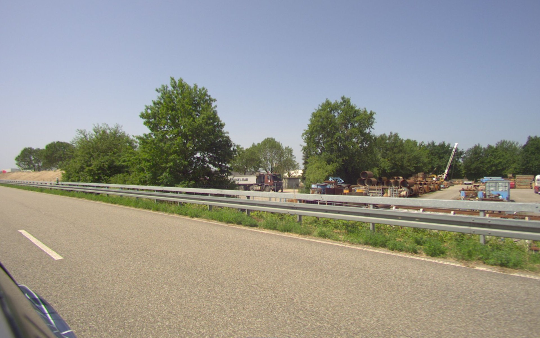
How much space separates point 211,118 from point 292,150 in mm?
48715

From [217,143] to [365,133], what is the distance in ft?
109

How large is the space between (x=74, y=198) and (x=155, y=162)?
17.3ft

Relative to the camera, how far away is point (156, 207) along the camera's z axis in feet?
36.3

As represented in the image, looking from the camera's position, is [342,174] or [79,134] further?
[342,174]

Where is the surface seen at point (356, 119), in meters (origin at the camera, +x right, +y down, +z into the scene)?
(14.45, -7.47, 44.60)

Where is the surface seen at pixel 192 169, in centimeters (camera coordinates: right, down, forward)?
(-507, 13, 1933)

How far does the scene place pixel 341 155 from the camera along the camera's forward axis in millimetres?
44878

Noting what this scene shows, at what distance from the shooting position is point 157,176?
1668cm

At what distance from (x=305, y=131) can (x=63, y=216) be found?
42055mm

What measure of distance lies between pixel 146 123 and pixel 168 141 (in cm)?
175

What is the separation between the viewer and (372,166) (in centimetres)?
4903

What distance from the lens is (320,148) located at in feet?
166

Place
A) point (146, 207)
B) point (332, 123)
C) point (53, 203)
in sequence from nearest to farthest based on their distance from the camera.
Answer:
point (146, 207), point (53, 203), point (332, 123)

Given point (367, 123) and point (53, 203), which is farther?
point (367, 123)

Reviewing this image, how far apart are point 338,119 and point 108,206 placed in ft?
130

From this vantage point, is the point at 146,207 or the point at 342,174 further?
the point at 342,174

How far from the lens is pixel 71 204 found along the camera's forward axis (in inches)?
515

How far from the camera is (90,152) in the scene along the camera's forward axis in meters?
26.2

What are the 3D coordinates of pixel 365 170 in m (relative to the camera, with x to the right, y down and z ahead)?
(16.69, 0.44, 46.82)

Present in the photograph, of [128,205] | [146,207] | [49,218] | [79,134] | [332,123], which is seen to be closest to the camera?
[49,218]

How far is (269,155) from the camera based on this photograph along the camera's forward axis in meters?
66.3

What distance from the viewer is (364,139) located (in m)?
49.0
